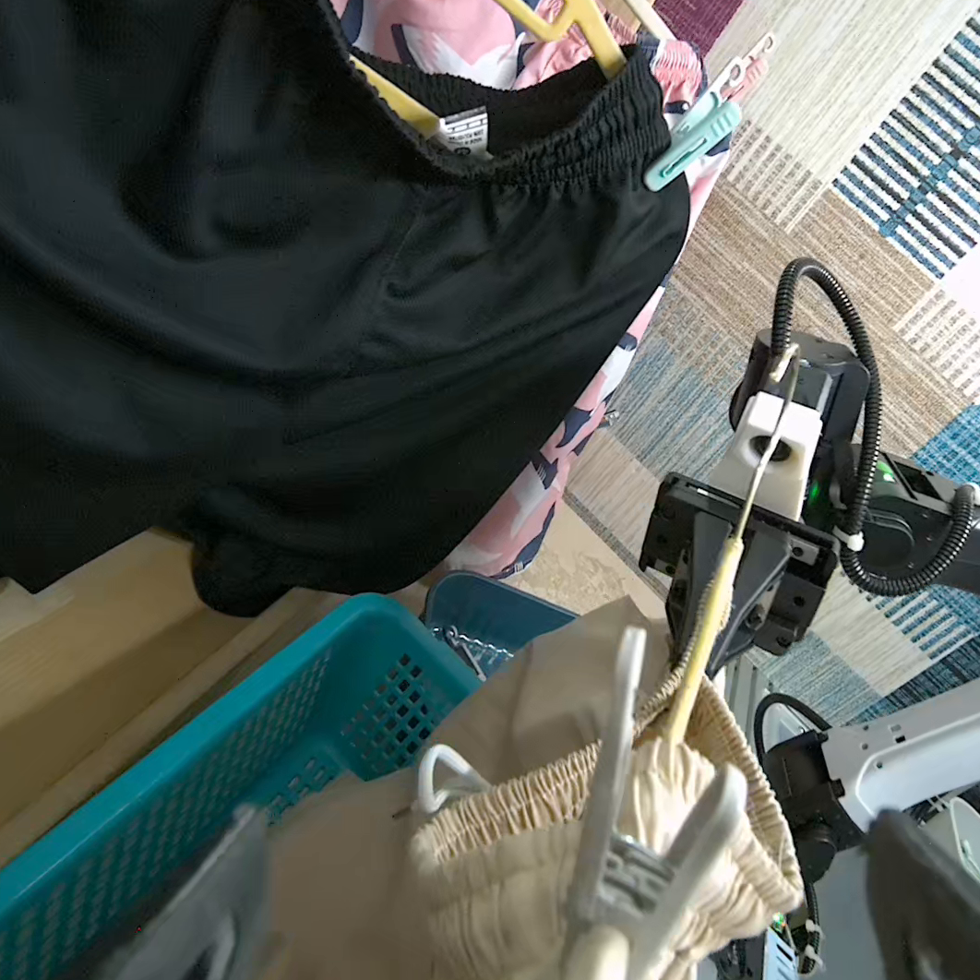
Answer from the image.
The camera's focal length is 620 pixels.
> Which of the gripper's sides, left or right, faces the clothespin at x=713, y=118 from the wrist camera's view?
right
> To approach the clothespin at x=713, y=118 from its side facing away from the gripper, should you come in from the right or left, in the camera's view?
right
